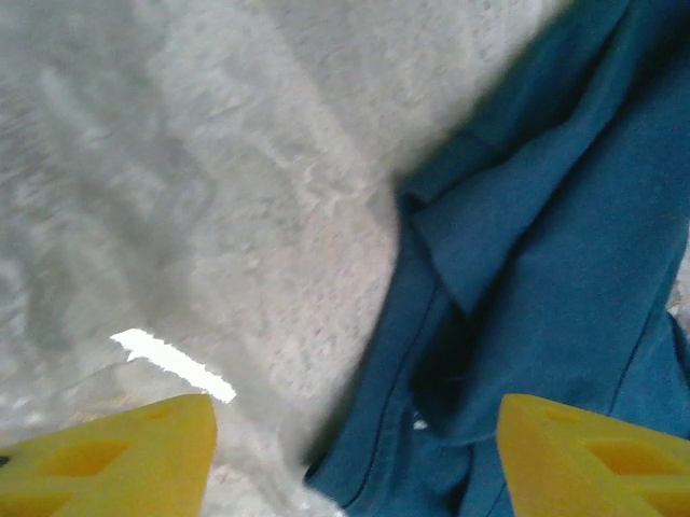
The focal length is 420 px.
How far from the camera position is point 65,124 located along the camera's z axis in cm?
8.2

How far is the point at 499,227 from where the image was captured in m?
0.137

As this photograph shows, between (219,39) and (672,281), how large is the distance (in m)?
0.194

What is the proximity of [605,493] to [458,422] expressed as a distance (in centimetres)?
9.4

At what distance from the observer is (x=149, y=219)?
0.096 metres

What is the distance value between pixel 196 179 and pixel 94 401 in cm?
6.3

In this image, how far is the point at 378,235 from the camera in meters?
0.130

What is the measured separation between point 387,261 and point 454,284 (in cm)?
2.5

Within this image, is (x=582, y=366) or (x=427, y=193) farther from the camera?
(x=582, y=366)

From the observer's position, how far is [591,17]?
0.427ft

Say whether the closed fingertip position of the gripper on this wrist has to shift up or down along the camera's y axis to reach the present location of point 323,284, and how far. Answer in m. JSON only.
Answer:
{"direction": "up", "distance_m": 0.027}

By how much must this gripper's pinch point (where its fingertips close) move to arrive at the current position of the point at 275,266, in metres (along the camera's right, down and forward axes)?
(-0.022, -0.033, 0.024)

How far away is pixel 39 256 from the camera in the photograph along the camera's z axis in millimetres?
89

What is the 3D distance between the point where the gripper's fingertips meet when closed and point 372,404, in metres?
0.062

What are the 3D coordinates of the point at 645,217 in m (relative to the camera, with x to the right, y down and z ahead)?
(0.110, -0.016, 0.156)

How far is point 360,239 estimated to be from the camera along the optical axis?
0.419 ft

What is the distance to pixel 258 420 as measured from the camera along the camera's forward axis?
0.137 meters

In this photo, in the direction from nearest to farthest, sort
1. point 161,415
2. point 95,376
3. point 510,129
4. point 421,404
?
point 161,415
point 95,376
point 510,129
point 421,404

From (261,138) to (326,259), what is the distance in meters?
0.040

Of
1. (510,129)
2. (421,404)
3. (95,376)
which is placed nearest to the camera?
(95,376)

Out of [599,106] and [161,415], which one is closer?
[161,415]

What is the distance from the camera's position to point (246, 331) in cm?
12.1

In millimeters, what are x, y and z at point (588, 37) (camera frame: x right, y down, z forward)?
(74, -69, 131)

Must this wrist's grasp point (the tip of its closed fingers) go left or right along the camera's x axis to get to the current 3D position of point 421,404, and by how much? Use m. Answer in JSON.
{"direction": "right", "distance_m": 0.025}

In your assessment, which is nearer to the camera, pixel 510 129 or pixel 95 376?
pixel 95 376

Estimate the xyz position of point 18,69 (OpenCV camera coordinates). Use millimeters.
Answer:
(-60, -34, 75)

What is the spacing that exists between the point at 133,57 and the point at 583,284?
16.1 cm
